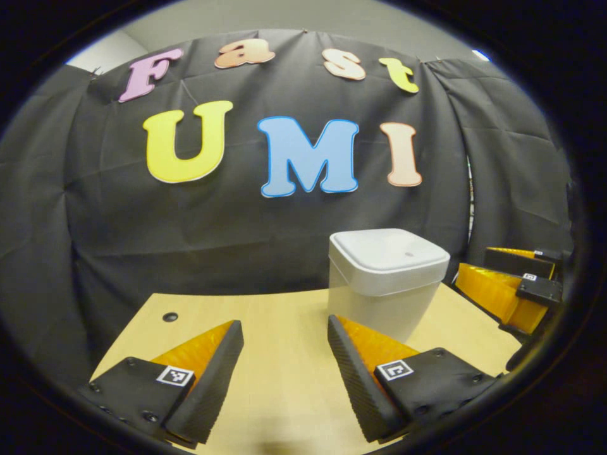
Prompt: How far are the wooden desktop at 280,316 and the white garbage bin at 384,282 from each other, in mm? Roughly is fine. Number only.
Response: 425

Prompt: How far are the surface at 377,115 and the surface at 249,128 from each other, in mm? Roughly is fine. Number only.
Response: 533

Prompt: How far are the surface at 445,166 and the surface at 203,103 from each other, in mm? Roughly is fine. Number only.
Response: 1110

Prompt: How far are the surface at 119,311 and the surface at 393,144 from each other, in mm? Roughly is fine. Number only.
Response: 1546

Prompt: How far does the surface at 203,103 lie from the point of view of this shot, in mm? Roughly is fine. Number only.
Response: 555

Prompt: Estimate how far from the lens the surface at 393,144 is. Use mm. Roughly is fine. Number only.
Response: 726

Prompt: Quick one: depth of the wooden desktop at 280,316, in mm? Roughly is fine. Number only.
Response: 595

